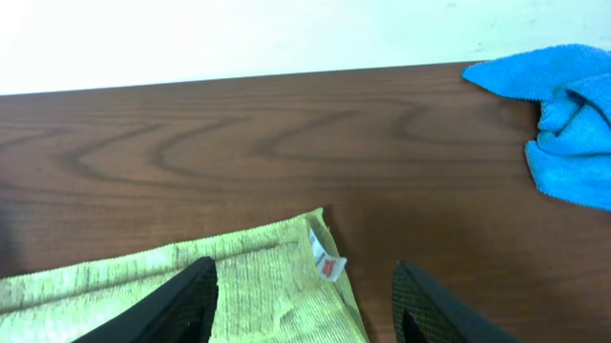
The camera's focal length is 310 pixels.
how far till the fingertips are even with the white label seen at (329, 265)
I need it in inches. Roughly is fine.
Roughly 4 in.

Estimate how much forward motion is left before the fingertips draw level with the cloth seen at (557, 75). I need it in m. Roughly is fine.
Close to 0.22 m.

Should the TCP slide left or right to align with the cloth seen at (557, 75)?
Should be right.

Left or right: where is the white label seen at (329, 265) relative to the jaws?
Easy: right.

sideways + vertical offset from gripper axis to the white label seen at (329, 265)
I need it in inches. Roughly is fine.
Move the gripper 1 in right and 3 in down.

